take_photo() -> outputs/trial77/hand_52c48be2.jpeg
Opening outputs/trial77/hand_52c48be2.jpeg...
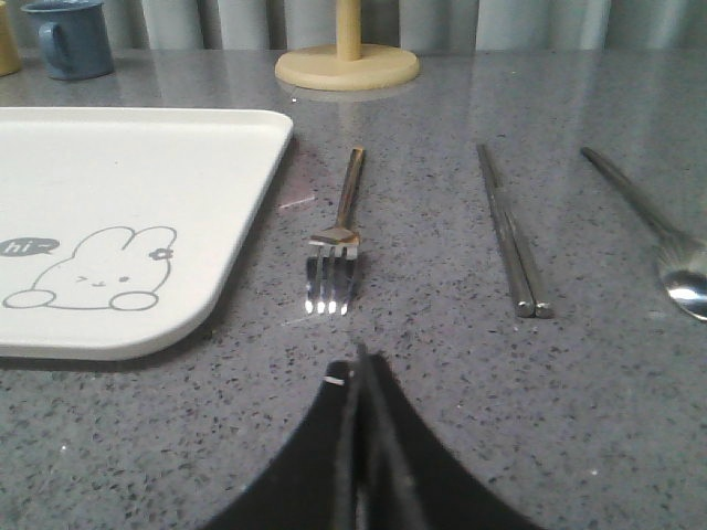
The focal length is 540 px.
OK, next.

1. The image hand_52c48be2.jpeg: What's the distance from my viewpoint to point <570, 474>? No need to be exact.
163 mm
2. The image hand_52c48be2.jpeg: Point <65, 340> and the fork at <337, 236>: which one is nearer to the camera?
point <65, 340>
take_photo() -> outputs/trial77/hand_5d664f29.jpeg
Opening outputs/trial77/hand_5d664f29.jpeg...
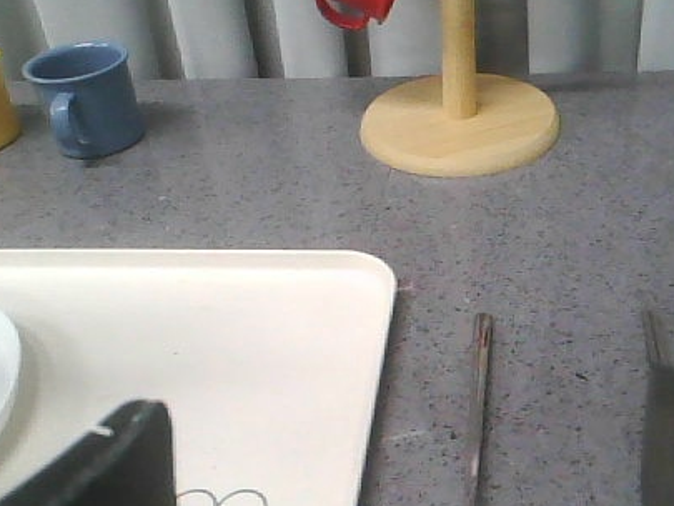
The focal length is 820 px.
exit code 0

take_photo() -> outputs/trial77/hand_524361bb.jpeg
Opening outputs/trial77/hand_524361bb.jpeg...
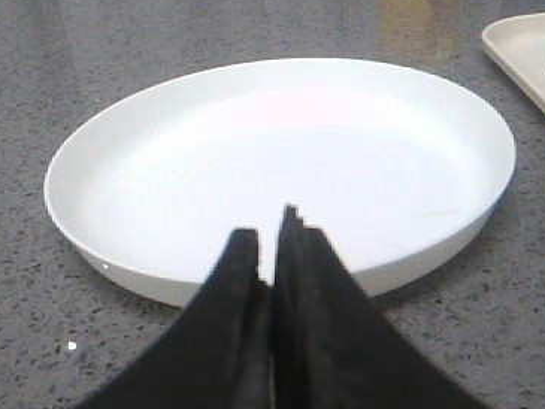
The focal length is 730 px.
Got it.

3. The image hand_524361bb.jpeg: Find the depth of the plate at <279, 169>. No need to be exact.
318 mm
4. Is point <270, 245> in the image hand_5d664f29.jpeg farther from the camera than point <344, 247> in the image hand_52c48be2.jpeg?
yes
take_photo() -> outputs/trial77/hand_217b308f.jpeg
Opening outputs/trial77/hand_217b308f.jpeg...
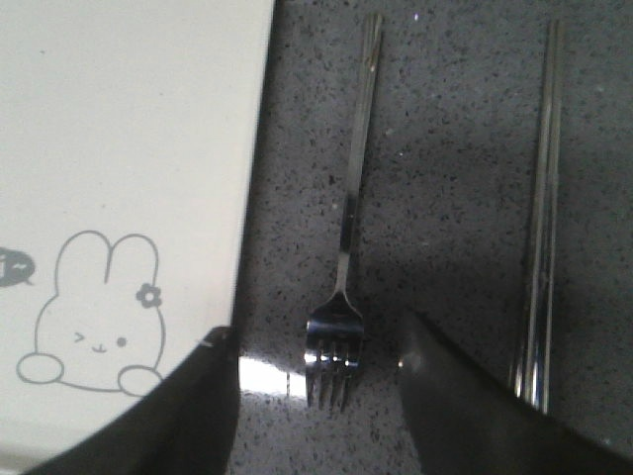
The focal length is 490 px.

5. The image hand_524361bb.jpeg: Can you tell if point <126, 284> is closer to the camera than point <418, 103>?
yes
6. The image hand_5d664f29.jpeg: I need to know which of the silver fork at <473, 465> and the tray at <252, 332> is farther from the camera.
the tray
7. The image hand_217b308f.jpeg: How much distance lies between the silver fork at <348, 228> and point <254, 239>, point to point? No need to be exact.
44 mm
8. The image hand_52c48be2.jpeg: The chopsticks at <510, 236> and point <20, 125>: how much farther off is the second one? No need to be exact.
151 mm
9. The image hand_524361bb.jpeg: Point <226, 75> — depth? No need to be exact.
376 mm
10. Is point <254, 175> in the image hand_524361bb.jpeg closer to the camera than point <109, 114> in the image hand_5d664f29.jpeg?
yes
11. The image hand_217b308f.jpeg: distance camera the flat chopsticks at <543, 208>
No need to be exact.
222 mm
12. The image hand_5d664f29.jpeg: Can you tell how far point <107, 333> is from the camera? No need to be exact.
456 mm
